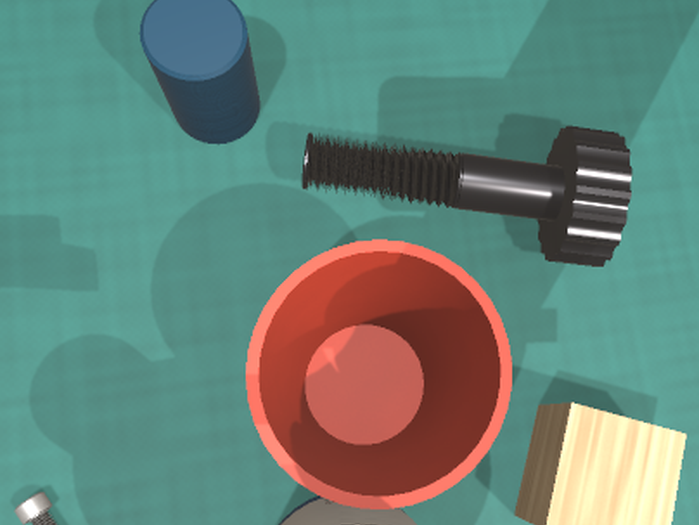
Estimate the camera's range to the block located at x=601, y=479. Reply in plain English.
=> The block located at x=601, y=479 is at a depth of 9.2 in.
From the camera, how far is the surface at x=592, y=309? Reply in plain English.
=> The photo places the surface at x=592, y=309 at a depth of 11.2 in.
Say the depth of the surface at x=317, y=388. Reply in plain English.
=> The distance between the lens and the surface at x=317, y=388 is 10.7 in.
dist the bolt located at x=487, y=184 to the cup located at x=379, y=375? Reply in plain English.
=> The straight-line distance between the bolt located at x=487, y=184 and the cup located at x=379, y=375 is 3.0 in.
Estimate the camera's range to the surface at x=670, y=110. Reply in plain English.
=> The scene depth at the surface at x=670, y=110 is 11.8 in.
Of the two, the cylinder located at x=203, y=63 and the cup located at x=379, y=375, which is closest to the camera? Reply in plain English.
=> Between the cup located at x=379, y=375 and the cylinder located at x=203, y=63, the nearer to the camera turns out to be the cylinder.
